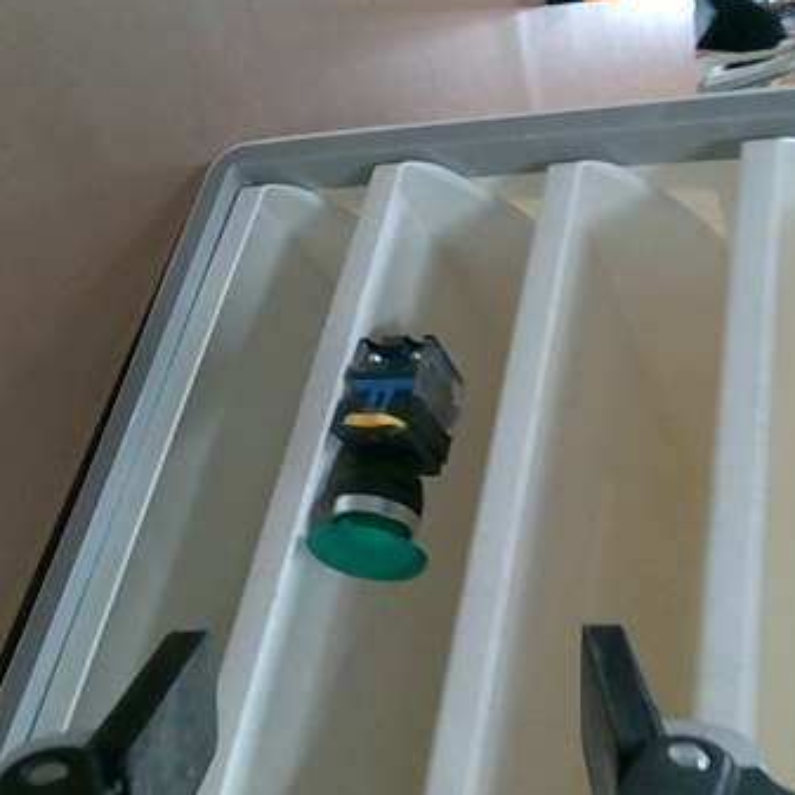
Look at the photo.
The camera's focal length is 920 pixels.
**Question:** Can you tell whether the button is broader than 20 mm?
**Answer:** yes

**Question:** The button: how long?
**Answer:** 79 mm

**Question:** Depth estimate for the button, please.
**Answer:** 295 mm

